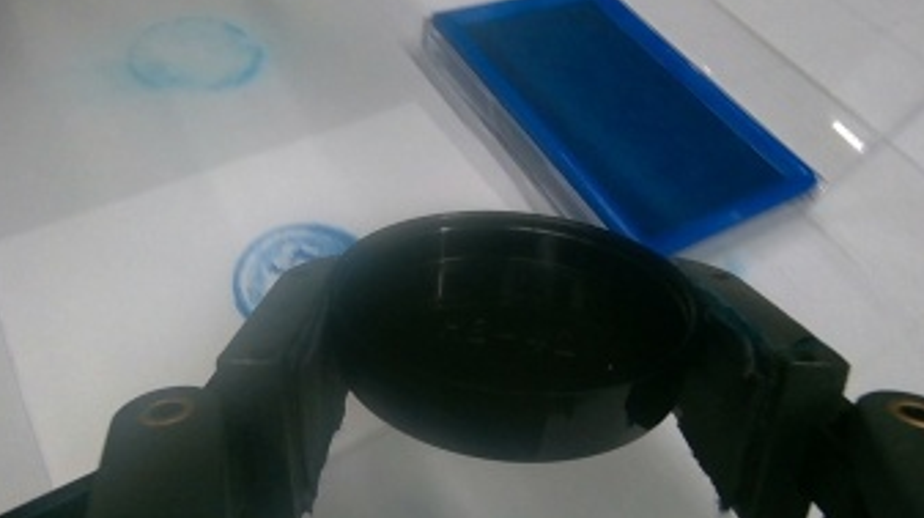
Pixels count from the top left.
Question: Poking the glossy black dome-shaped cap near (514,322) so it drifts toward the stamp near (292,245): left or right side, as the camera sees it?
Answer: Right

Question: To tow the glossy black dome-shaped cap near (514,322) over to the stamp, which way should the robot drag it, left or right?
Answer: Left

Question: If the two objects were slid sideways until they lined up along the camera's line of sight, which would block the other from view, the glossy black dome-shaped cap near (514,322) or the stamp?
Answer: The glossy black dome-shaped cap

